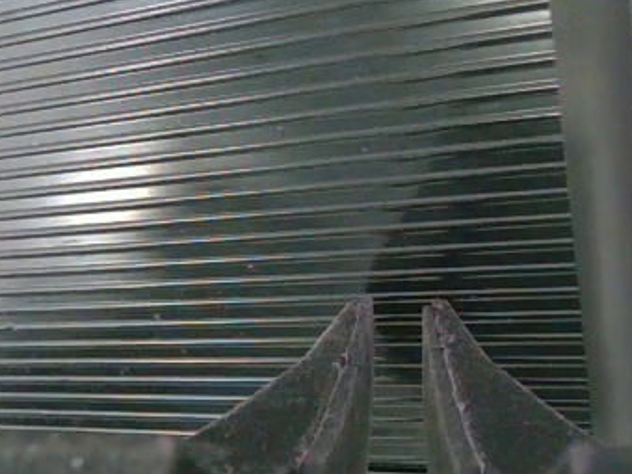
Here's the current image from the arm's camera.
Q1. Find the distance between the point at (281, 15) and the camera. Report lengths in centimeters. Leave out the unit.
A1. 14.3

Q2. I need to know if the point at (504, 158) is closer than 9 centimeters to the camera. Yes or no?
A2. no

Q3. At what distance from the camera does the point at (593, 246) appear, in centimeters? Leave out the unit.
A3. 13.0

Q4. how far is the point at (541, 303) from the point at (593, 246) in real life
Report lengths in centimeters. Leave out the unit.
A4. 1.6

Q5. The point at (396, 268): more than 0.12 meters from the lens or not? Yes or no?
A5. yes

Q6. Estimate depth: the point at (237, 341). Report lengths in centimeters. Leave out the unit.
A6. 17.0

